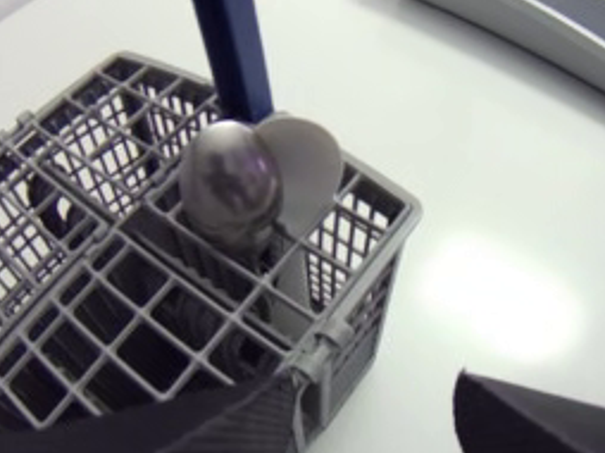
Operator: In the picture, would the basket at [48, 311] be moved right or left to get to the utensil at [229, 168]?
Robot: right
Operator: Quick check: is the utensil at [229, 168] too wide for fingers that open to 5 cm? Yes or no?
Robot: no
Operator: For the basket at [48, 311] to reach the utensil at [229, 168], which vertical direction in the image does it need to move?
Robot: up
